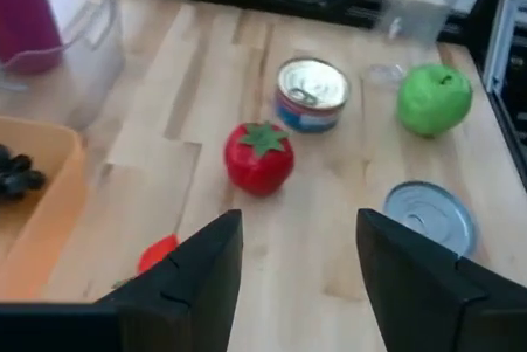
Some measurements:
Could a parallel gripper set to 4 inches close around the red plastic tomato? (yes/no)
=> Yes.
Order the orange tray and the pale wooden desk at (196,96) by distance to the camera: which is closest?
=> The orange tray.
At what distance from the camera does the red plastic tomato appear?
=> Approx. 12.9 inches.
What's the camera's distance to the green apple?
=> Approx. 16.0 inches.
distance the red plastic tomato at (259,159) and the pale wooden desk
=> Approx. 6.4 inches.
